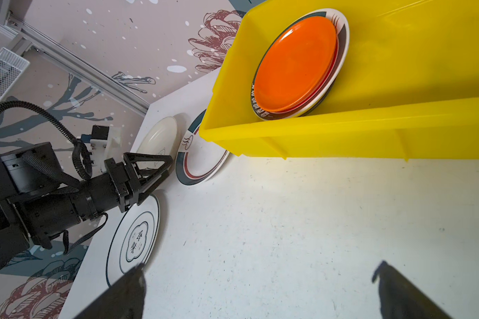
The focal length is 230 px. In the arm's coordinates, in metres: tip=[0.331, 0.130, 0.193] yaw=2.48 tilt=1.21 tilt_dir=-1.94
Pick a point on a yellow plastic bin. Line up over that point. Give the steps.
Yellow plastic bin: pixel (465, 78)
Where the gripper would land: (381, 306)
Error right in the image ~ 0.141 m
Error up in the image ~ 0.178 m
Image right, in the arm's axes = (cos(yaw), sin(yaw)) = (cos(2.48), sin(2.48)) = (-0.789, 0.614)
Image up, in the arm's axes = (-sin(yaw), cos(yaw)) = (-0.614, -0.789)
Move = error right * image right + error up * image up = 0.141 * (-0.789, 0.614) + 0.178 * (-0.614, -0.789) = (-0.221, -0.054) m
Target = tip + move = (0.331, 0.130) + (-0.221, -0.054) = (0.110, 0.076) m
Length of the move = sqrt((-0.221)**2 + (-0.054)**2) = 0.228 m
Lined up before the move (within 0.02 m)? 0.228 >= 0.02, so no
